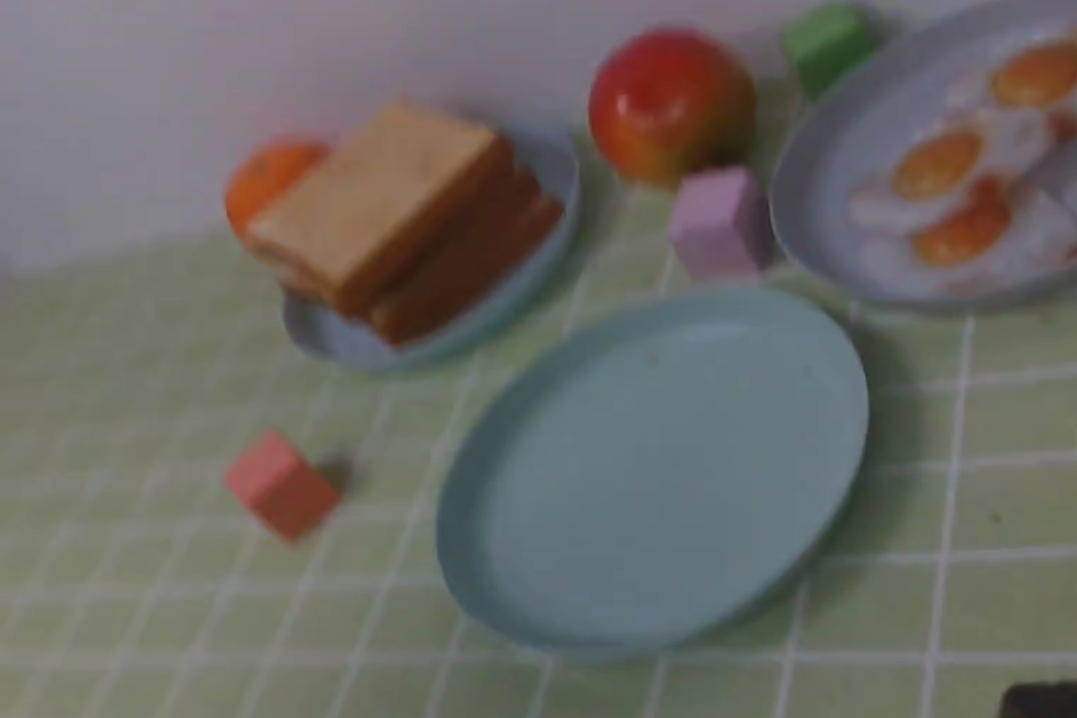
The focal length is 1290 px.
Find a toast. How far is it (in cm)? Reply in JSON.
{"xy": [364, 212], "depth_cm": 65.5}
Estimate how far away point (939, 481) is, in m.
0.460
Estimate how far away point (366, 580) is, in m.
0.579
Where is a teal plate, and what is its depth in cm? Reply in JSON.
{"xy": [649, 478], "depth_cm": 52.7}
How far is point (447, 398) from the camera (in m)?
0.633
